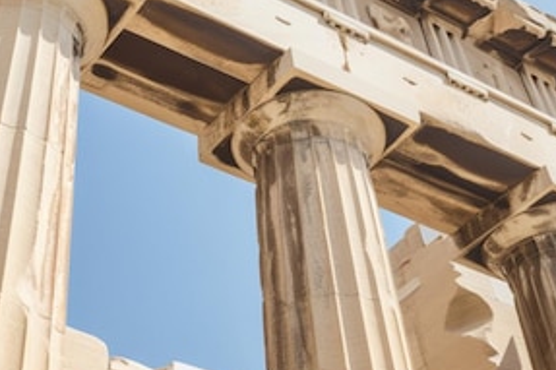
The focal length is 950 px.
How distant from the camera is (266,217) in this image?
8.60 metres

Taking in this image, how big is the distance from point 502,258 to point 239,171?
3540 mm

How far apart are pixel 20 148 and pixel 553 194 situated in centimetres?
690

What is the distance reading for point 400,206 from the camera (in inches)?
453

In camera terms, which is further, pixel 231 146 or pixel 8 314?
pixel 231 146

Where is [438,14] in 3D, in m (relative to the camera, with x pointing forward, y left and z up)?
(12.53, -2.11, 2.24)

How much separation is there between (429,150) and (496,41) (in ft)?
9.70

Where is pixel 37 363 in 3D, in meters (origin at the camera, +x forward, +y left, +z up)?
(5.49, 1.40, -1.04)

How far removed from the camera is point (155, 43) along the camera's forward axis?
9321 millimetres

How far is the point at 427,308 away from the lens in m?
15.0

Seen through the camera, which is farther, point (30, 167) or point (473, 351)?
point (473, 351)

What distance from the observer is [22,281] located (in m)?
5.77

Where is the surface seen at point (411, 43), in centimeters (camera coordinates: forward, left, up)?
(1169, -164, 174)

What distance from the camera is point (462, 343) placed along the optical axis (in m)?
13.9

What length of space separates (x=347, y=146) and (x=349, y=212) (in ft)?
3.44

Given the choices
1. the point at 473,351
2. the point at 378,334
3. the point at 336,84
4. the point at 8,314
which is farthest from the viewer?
the point at 473,351

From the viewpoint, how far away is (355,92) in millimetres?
9687

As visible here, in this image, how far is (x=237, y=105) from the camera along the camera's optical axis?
9.82 metres

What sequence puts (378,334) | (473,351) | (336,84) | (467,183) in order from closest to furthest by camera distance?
(378,334)
(336,84)
(467,183)
(473,351)

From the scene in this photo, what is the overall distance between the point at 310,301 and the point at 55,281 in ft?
7.63

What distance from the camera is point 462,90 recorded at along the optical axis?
1138cm

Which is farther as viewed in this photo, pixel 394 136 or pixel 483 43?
pixel 483 43

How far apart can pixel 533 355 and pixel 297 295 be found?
3.86m
